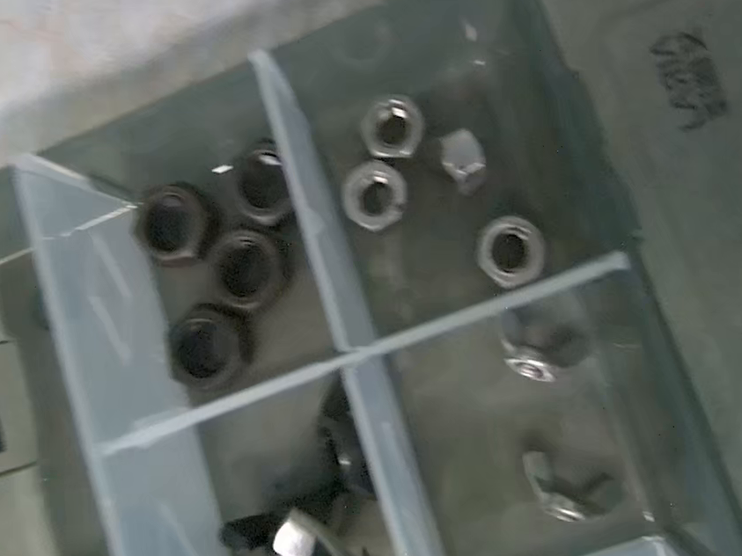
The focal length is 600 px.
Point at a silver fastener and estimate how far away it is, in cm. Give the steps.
Location: (373, 189)
Edges: (374, 161), (374, 231)
Size in the image = 231 - 161 = 70 px
Actual size ≈ 2.0 cm
Distance from the camera = focal length · actual size / size in the image = 600 · 2.0 / 70 = 17.1 cm
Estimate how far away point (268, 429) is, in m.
0.19
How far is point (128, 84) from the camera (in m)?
0.21
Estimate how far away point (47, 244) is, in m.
0.15
